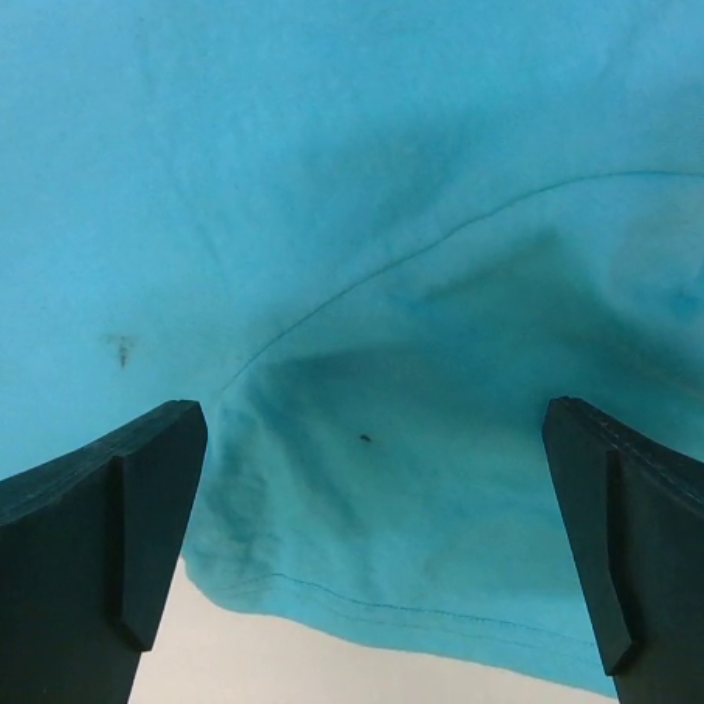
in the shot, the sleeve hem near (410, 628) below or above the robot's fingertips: below
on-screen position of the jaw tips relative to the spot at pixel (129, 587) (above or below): above
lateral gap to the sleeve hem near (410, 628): right 1.0 centimetres
